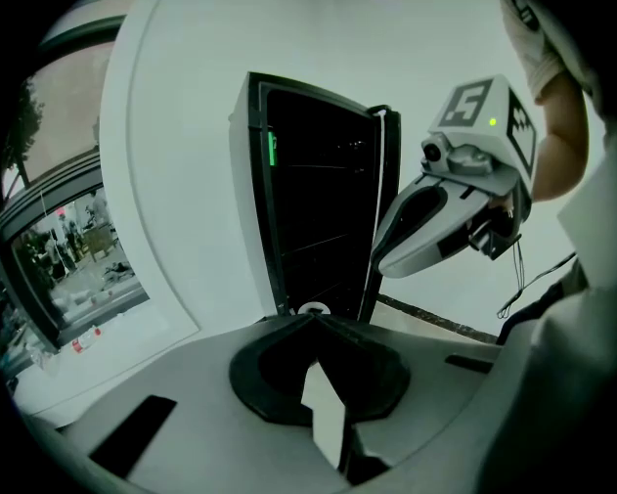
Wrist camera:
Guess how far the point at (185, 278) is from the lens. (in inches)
18.4 in
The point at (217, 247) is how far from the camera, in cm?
53.7 cm
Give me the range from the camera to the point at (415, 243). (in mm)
96 mm
